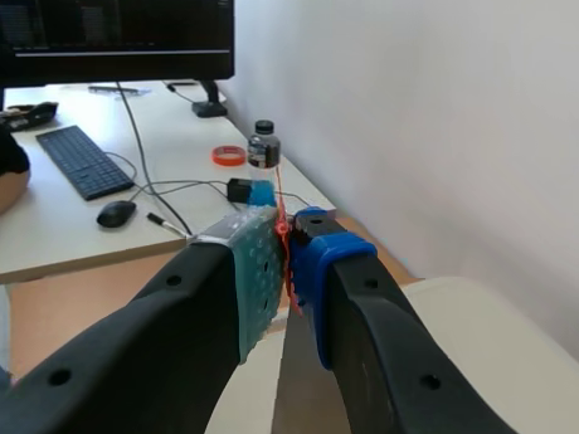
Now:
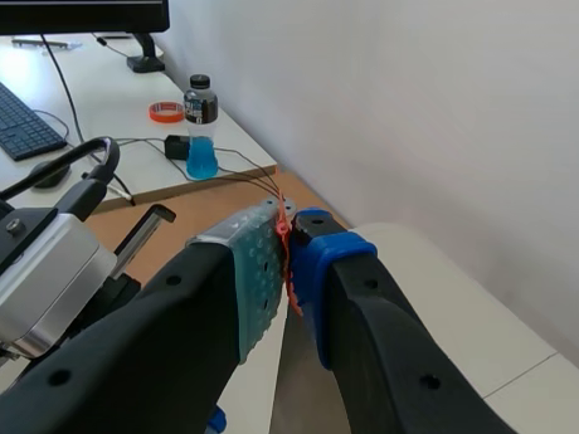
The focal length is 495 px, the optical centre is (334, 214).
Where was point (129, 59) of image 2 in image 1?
[194, 104]
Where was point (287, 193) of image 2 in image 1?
hidden
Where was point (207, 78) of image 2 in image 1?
[271, 124]
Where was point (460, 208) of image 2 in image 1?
[531, 260]
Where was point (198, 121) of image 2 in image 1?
[260, 165]
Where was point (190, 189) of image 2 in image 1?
hidden
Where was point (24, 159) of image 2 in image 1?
[95, 198]
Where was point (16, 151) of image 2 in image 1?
[88, 191]
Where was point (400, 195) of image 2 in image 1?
[466, 245]
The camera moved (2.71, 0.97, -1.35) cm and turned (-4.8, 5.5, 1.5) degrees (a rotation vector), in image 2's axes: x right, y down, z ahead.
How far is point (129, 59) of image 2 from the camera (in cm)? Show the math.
Match in image 1: (194, 104)
Lens distortion: small
Corrected for the turn = (194, 104) rotated by (4.8, -5.5, -1.5) degrees = (134, 60)
Shift in x = 134 - 129 = 5 px, too small to triangulate
Depth: about 155.2 cm
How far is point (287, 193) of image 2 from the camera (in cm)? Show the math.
Match in image 1: hidden, so can't triangulate
Depth: about 110.2 cm
